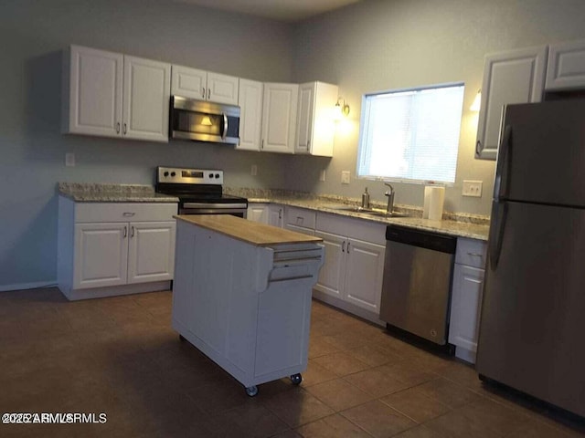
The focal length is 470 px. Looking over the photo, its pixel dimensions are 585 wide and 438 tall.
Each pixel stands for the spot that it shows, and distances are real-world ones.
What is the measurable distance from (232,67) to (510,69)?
301 cm

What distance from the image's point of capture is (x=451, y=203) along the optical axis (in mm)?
3838

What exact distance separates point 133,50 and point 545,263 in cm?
395

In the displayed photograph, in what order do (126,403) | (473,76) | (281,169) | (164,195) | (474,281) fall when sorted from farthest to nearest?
(281,169) → (164,195) → (473,76) → (474,281) → (126,403)

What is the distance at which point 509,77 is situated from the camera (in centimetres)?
308

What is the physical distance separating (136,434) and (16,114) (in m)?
3.14

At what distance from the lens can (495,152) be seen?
3.14 m

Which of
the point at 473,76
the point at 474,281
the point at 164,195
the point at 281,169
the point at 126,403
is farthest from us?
the point at 281,169

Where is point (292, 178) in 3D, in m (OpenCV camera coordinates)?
(0.01, -0.48, 5.60)

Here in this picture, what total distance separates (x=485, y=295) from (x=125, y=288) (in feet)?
9.87

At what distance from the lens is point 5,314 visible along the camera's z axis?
11.6 feet

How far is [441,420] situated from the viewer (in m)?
2.41

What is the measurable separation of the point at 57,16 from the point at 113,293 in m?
2.46

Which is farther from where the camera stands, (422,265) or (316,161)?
(316,161)

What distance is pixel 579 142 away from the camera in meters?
2.39

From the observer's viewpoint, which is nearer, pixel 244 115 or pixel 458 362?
pixel 458 362

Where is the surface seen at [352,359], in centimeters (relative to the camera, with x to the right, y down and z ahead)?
(39, 92, 312)

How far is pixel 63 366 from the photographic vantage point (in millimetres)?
2729

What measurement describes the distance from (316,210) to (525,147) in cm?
204

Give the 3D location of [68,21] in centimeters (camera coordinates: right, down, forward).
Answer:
(-197, -174, 416)

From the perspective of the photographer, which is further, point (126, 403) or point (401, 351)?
point (401, 351)

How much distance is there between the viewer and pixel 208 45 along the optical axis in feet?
16.3

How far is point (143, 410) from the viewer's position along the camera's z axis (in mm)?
2309
